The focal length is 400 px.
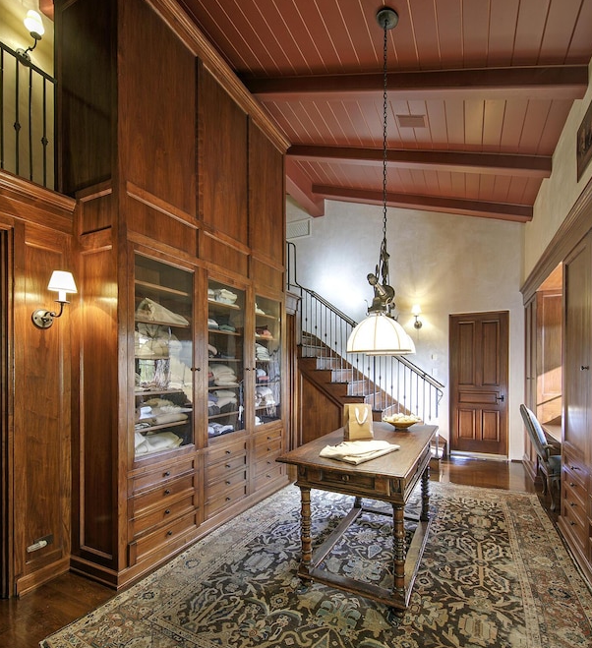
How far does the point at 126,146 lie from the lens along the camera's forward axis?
2.62m

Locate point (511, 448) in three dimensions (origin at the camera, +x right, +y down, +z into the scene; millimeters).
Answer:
(3247, 1878, 5972)

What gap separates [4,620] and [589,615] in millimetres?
3229

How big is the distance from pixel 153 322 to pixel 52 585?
1784mm

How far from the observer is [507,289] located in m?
6.11

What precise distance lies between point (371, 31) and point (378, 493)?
3.24 meters

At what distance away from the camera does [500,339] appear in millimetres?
6125

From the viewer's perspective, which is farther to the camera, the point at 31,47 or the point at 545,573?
the point at 31,47

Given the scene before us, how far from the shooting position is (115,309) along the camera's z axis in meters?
2.57

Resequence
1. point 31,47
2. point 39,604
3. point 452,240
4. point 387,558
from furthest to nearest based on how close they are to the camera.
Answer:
point 452,240 > point 31,47 > point 387,558 > point 39,604

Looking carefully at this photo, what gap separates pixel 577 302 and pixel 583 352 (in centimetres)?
43

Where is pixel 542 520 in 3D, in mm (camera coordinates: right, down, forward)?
(2173, 1735, 3503)

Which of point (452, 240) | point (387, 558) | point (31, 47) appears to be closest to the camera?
point (387, 558)

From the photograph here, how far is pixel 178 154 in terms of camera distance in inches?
122

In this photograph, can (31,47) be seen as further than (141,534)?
Yes

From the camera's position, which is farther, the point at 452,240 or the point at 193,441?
the point at 452,240

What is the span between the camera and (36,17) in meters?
3.26

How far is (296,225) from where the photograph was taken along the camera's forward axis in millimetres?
8073

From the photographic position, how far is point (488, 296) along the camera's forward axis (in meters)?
6.25

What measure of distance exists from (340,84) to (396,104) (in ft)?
1.88

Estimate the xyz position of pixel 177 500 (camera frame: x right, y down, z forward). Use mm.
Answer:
(-874, 1299, 2945)

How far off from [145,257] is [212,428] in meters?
1.53

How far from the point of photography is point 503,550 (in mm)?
2975
